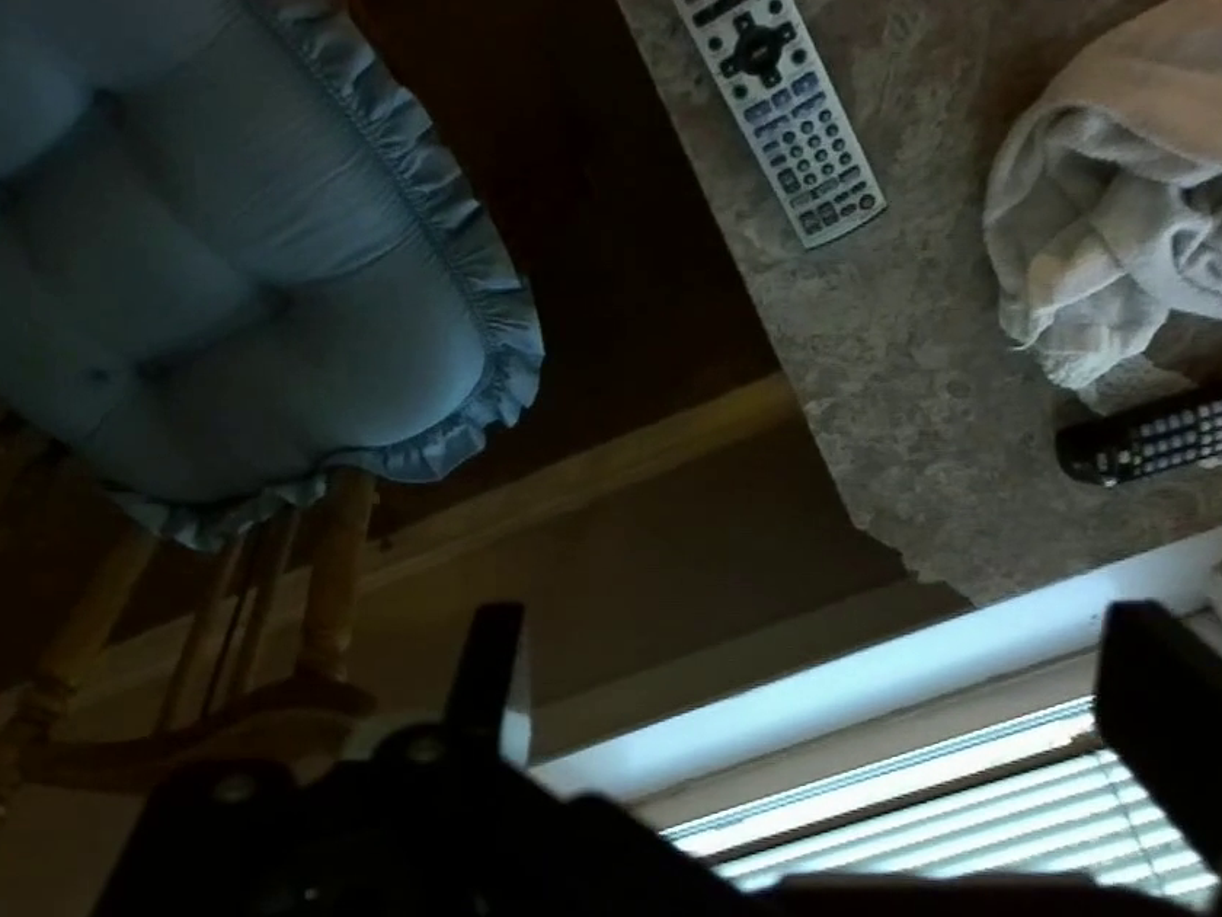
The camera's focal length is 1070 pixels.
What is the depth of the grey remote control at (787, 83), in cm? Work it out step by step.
Actual size ≈ 5.0 cm
Endpoints: (731, 112), (823, 66)
Size in pixels = √((823 − 731)² + (112 − 66)²) = 103 px
Depth = focal length × actual size / size in pixels = 1070 × 5.0 / 103 = 51.9 cm
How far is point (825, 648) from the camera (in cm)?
93.9
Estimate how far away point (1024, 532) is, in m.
0.75
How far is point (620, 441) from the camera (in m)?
1.35
